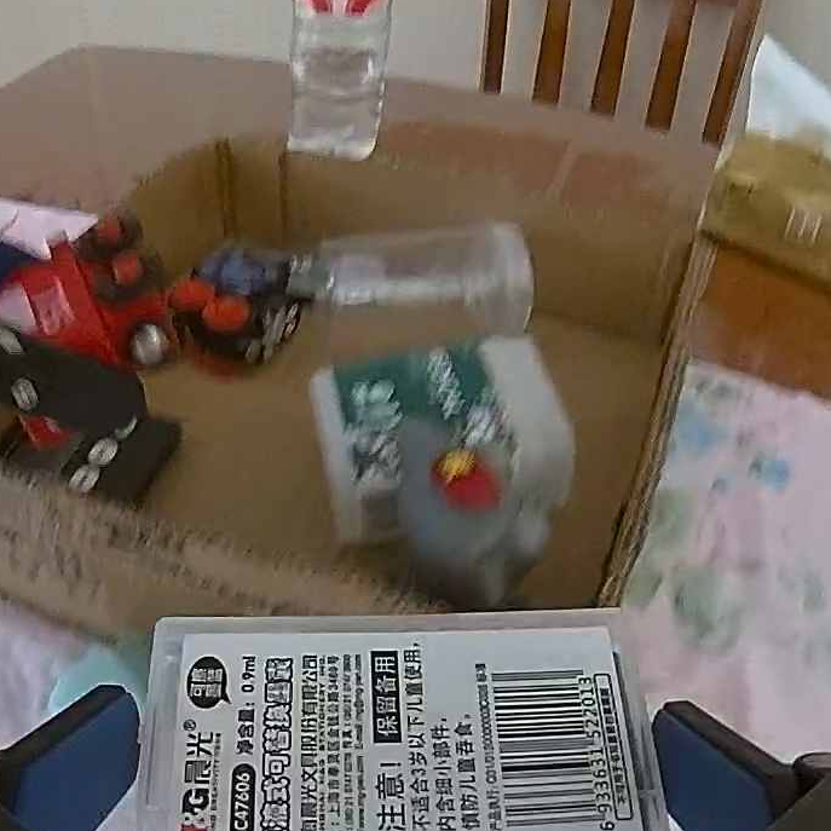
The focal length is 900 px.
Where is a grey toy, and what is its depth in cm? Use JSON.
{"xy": [471, 532], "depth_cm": 24.5}
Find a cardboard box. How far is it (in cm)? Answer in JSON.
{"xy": [639, 303], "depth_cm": 41.2}
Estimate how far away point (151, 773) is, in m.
0.13
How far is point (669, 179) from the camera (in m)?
0.58
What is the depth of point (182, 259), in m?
0.44
